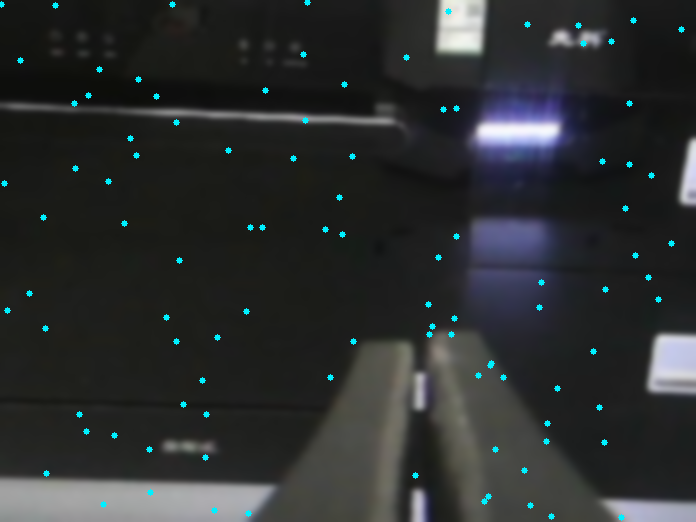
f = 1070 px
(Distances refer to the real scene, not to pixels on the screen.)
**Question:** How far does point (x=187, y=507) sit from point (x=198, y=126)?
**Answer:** ~50.7 centimeters.

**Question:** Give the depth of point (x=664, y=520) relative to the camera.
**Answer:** ~131.9 centimeters.

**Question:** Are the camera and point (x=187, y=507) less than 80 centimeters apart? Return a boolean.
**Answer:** False

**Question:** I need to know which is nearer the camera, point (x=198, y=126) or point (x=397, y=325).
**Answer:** Point (x=198, y=126).

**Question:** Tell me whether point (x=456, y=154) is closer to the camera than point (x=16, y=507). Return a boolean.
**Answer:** True

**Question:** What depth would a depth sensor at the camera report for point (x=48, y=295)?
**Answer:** ~113.6 centimeters.

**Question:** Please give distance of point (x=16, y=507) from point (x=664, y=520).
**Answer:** ~76.1 centimeters.

